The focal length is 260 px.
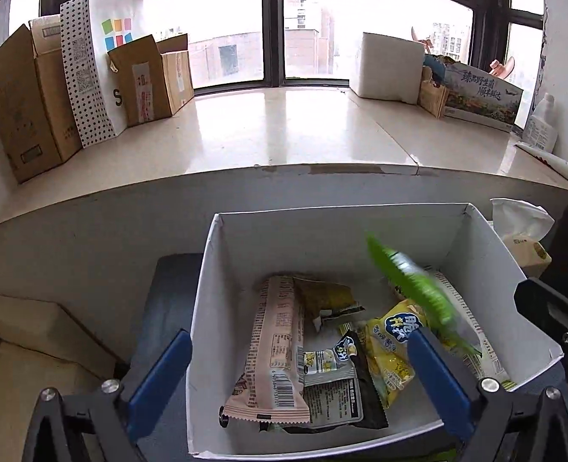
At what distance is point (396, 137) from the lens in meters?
0.375

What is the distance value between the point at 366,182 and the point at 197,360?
0.270 metres

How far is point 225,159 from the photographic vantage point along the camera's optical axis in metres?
0.319

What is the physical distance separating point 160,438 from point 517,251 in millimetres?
477

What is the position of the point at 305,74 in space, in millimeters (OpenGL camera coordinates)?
(59, 497, -725)

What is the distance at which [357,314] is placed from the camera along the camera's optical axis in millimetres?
276

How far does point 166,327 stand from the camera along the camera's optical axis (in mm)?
285

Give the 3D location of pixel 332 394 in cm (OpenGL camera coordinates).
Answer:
(4.0, -13.7, -18.7)

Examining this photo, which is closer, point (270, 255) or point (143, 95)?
point (270, 255)

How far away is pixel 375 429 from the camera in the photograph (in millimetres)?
163

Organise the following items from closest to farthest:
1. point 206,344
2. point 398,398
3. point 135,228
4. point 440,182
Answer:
point 206,344
point 398,398
point 440,182
point 135,228

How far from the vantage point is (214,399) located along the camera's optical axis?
16.0 centimetres

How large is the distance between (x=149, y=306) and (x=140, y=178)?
169 mm

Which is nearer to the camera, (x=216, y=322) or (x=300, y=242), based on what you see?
(x=216, y=322)

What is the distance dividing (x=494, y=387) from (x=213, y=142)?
40.7 centimetres

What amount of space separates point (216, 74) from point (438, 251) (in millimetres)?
779

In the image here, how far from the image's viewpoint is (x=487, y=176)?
0.301 meters

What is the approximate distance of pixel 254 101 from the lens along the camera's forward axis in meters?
0.561

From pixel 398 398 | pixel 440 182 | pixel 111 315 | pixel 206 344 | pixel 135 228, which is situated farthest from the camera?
pixel 111 315

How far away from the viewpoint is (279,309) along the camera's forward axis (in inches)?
10.00

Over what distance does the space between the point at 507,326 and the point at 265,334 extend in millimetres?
248

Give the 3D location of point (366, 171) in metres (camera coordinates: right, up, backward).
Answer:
(0.099, 0.074, -0.304)
